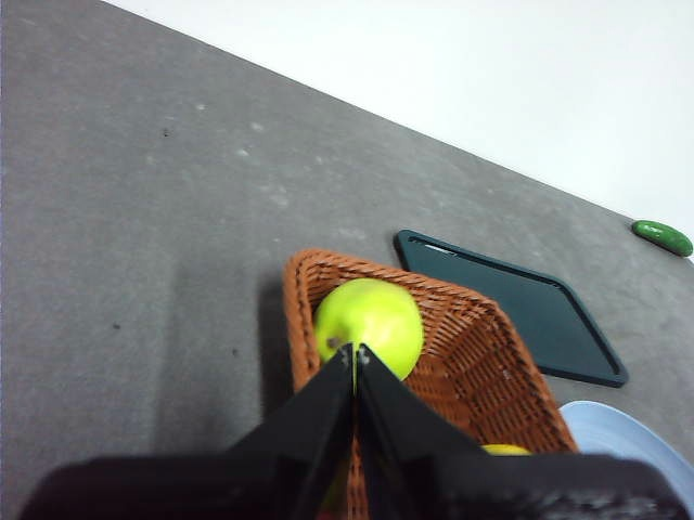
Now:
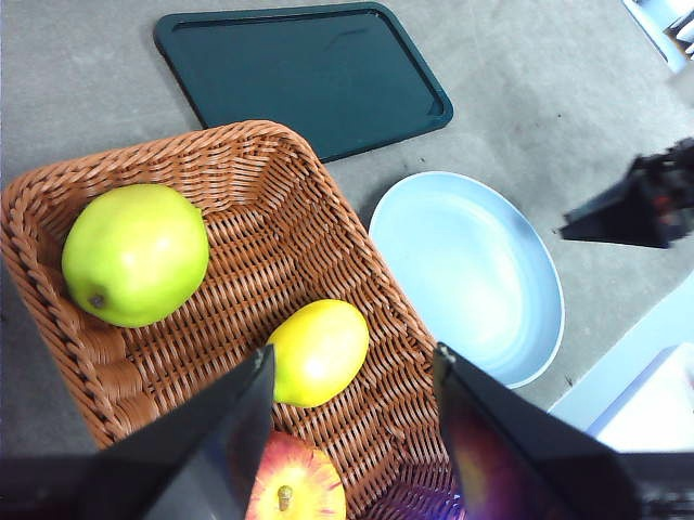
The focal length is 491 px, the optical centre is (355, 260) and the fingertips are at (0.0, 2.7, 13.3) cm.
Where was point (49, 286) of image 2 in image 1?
[309, 313]
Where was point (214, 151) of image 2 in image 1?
[434, 296]
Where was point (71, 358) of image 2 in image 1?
[308, 364]
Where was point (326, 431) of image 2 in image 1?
out of view
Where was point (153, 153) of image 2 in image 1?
[395, 275]
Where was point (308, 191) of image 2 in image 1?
[503, 357]
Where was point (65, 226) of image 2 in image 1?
[318, 298]
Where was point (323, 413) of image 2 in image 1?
out of view
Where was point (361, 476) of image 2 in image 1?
out of view
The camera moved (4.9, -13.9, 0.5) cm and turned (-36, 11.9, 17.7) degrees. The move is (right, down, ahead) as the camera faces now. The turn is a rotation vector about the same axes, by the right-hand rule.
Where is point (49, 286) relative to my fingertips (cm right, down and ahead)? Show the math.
In image 1: (309, 313)
Lens distortion: small
With the camera's turn undone = (309, 313) rotated by (36, -11.9, -17.7) degrees = (154, 12)
Shift in y = 12 - 286 = -274 px
Pixels from centre = 12 - 260 = -248 px
Depth = (focal length * move down - pixels from centre * move ahead) / shift = (491 * (-13.9) - (-248) * 0.5) / (-274) = (-6824.9 - (-124)) / (-274) = -6700.9 / (-274) = 24.5 cm
Right of the camera ≈ -15.1 cm
Down from the camera ≈ 1.3 cm
Offset = (right, down, depth) - fingertips = (-15.1, 1.3, 24.5) - (0.0, 2.7, 13.3) = (-15.1, -1.4, 11.2) cm
Between the fingers? no
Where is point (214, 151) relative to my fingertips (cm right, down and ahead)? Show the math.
In image 1: (434, 296)
Lens distortion: small
With the camera's turn undone = (434, 296) rotated by (36, -11.9, -17.7) degrees = (288, -53)
Shift in y = -53 - 151 = -204 px
Pixels from centre = -53 - 260 = -313 px
Depth = (focal length * move down - pixels from centre * move ahead) / shift = (491 * (-13.9) - (-313) * 0.5) / (-204) = (-6824.9 - (-156.5)) / (-204) = -6668.4 / (-204) = 32.7 cm
Right of the camera = (x - centre x) * depth / focal length = (214 - 355) * 32.7 / 491 = -9.4 cm
Down from the camera = (y - centre y) * depth / focal length = (151 - 260) * 32.7 / 491 = -7.3 cm
Offset = (right, down, depth) - fingertips = (-9.4, -7.3, 32.7) - (0.0, 2.7, 13.3) = (-9.4, -10.0, 19.4) cm
Between the fingers? no
